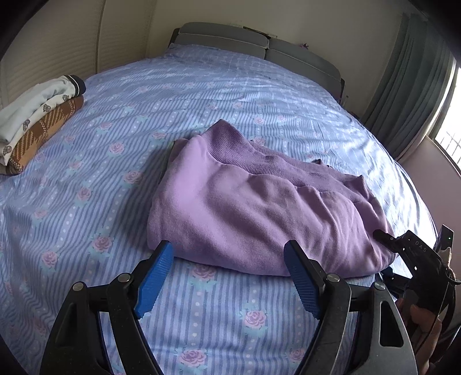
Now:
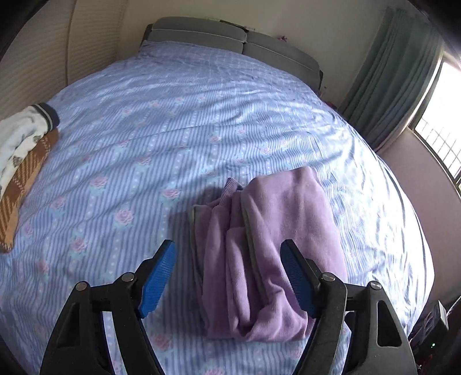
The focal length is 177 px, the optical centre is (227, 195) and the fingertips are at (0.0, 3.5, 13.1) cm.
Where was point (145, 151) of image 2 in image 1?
[150, 111]
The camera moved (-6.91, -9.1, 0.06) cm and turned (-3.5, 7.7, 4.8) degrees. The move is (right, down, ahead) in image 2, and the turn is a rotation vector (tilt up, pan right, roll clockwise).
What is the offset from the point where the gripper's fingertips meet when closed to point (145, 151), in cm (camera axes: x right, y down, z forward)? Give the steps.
Same point in image 1: (150, 111)
Lens distortion: too large to triangulate
Depth ≈ 24.5 cm
Right of the camera ≈ -12.6 cm
Down from the camera ≈ -6.8 cm
Offset = (right, down, depth) - fingertips = (-12.6, -6.8, 24.5) - (0.0, 3.5, 13.1) = (-12.6, -10.3, 11.4) cm
Between the fingers? no
